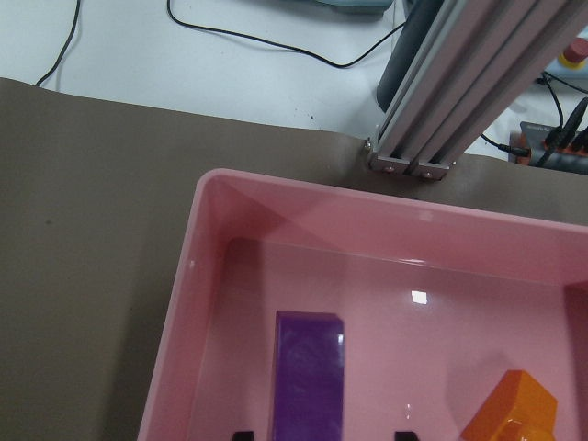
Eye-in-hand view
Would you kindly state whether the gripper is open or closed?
The gripper is open.

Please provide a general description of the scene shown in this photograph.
A pink container holding a purple block and an orange block rests on a dark grey-brown surface. Behind it stands a metal post with lengthwise grooves, and black cables run across a white area in the background.

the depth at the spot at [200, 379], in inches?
12.0 inches

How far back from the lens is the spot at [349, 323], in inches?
12.8 inches

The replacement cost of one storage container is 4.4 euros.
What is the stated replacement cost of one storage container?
The stated replacement cost is 4.4 euros.

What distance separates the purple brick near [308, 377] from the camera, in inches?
11.0 inches

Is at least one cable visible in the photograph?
Yes, cables are visible.

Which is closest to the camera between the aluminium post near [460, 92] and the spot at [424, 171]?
The aluminium post near [460, 92]

